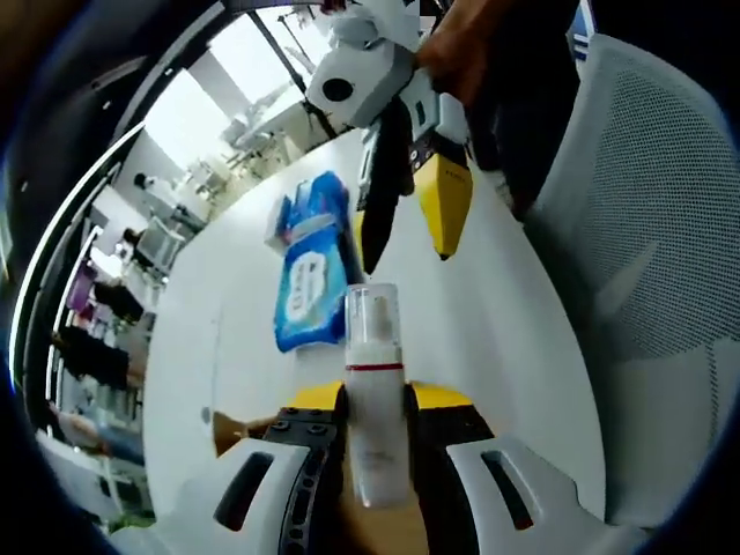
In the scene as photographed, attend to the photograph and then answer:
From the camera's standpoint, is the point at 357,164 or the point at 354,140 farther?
the point at 354,140

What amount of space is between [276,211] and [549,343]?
0.470 metres

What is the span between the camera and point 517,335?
21.8 cm

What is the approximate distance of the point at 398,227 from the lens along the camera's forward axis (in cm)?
35.5

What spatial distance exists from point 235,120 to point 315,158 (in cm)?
371.5

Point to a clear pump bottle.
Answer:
[374, 393]

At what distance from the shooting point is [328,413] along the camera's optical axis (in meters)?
0.077

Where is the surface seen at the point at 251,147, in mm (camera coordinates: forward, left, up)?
(2885, 1864, 1890)

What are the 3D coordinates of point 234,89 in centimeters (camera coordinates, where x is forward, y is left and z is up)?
(287.7, 262.3, 339.2)

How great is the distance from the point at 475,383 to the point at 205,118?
17.727 ft

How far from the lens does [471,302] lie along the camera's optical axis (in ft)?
0.844

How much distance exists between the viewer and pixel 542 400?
0.175 m

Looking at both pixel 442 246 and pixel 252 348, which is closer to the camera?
pixel 442 246

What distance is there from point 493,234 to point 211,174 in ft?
15.616

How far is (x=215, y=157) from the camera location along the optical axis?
3.455m

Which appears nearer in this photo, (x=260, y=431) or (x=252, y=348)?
(x=260, y=431)

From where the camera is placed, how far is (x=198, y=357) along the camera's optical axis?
421mm

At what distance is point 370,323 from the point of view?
0.373 ft
